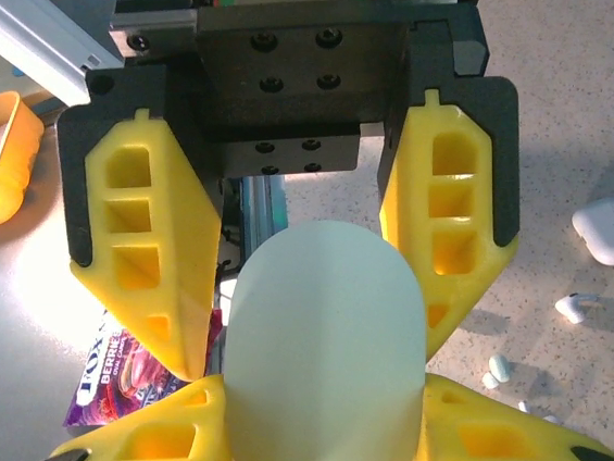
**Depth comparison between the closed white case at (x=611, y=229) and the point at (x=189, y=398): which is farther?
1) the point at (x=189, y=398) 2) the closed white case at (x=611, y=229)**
2

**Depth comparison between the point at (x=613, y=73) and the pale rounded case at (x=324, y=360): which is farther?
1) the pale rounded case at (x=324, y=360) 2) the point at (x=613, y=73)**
2

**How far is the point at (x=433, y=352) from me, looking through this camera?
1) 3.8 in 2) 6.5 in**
1

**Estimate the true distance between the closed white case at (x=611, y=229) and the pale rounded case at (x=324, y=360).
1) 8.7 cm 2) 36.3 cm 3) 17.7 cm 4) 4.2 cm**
2

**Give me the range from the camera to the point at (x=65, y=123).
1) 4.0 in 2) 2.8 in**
1

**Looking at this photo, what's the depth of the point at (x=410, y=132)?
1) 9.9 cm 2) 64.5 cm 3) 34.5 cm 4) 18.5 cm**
1

